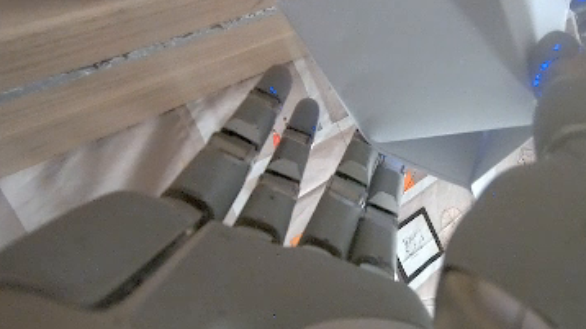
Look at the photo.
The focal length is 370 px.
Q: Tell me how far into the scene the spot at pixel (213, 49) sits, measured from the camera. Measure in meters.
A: 0.347 meters
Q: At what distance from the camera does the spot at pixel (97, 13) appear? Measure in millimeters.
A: 202 millimeters
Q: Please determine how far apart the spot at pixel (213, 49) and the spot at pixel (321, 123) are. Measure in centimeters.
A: 27.8 centimeters
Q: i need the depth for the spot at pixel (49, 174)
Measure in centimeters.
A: 48.4 centimeters
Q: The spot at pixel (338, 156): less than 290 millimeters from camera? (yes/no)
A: no
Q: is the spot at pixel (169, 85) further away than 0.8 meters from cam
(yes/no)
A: no
